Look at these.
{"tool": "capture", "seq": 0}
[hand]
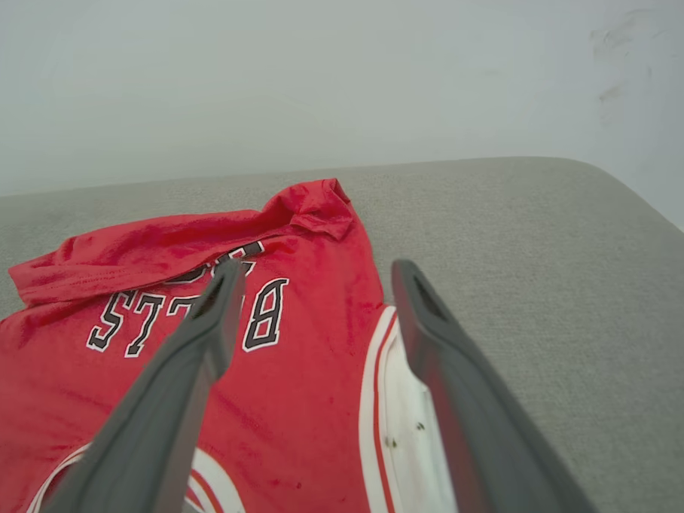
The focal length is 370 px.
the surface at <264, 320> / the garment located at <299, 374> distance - 5.5 centimeters
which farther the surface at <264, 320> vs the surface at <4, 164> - the surface at <4, 164>
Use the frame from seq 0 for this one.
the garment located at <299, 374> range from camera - 24.6 centimeters
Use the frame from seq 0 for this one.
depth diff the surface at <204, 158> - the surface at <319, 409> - 42.8 centimeters
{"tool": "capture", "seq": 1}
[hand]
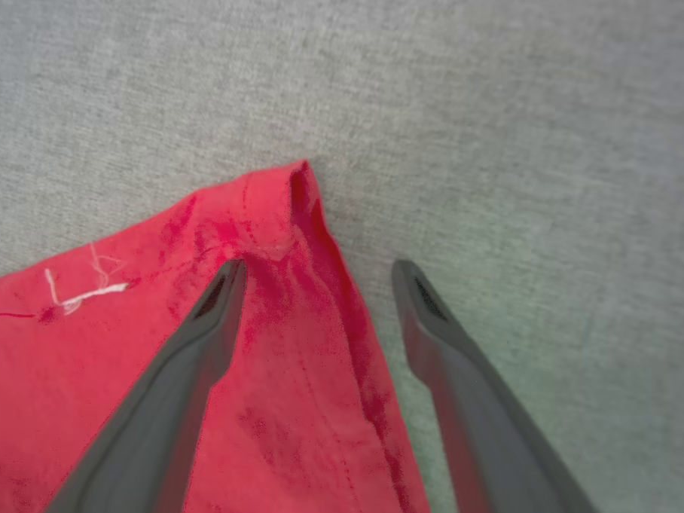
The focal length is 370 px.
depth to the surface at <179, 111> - 10.7 centimeters
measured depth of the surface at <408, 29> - 10.0 centimeters
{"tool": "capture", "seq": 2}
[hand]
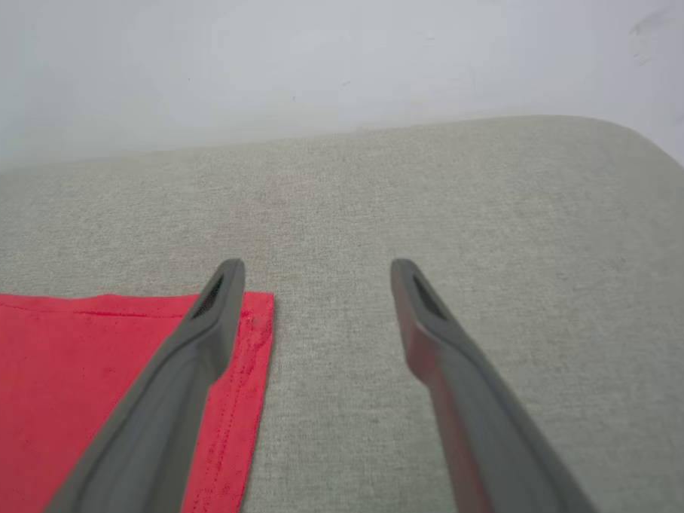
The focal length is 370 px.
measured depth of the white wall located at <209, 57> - 42.9 centimeters
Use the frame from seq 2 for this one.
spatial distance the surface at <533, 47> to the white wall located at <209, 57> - 39.3 centimeters
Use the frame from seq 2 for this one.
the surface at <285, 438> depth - 16.7 centimeters
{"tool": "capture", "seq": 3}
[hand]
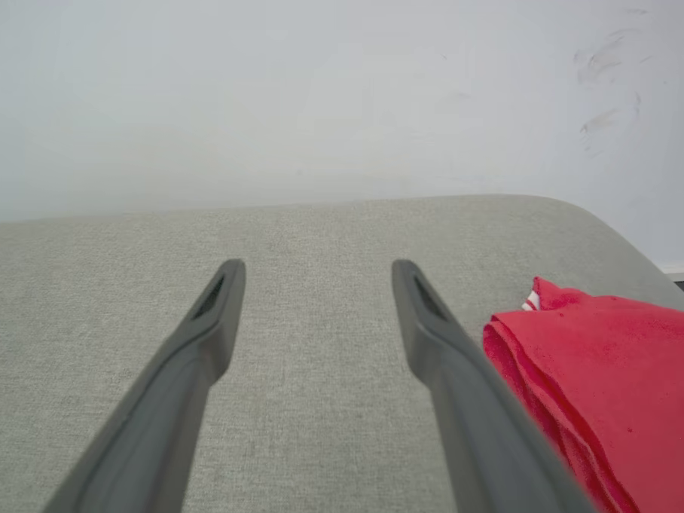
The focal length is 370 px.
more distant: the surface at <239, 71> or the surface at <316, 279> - the surface at <239, 71>
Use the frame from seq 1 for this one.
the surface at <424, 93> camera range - 10.1 centimeters
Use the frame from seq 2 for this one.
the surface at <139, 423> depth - 5.9 centimeters
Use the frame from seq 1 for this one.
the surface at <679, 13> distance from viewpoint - 9.6 centimeters
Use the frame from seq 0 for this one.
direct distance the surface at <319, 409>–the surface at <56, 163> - 74.4 centimeters
